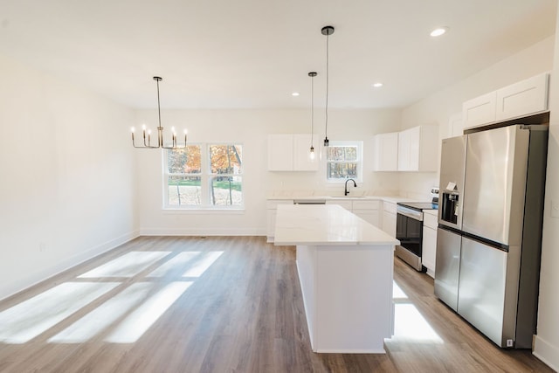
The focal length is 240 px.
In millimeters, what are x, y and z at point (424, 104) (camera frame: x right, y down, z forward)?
(2644, -1502, 4398)

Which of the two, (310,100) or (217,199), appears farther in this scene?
(217,199)

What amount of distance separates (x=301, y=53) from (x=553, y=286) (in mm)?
2986

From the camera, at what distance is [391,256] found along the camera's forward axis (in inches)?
74.9

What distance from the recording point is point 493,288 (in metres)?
1.97

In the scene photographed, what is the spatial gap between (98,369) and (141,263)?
214 cm

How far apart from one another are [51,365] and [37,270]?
1.91 metres

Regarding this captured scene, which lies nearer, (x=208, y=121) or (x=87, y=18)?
(x=87, y=18)

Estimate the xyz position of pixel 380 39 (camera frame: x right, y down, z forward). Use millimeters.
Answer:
(1009, -1468, 2406)

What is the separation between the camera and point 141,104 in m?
4.78

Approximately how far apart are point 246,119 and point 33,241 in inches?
154

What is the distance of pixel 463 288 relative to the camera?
2.28 m

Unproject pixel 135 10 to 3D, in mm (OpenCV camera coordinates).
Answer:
(-1182, -1452, 1979)

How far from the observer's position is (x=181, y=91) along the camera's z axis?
400cm

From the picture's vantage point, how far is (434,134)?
13.2ft

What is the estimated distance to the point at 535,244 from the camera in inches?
73.7

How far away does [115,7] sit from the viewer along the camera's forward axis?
1946mm

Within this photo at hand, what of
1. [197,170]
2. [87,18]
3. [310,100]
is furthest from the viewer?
[197,170]

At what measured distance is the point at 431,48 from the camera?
259 cm

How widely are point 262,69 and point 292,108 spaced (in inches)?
81.3

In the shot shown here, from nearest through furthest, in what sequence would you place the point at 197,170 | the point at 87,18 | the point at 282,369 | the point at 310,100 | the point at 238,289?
1. the point at 282,369
2. the point at 87,18
3. the point at 238,289
4. the point at 310,100
5. the point at 197,170

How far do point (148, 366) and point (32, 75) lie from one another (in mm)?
3698

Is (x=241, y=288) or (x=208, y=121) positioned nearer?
(x=241, y=288)
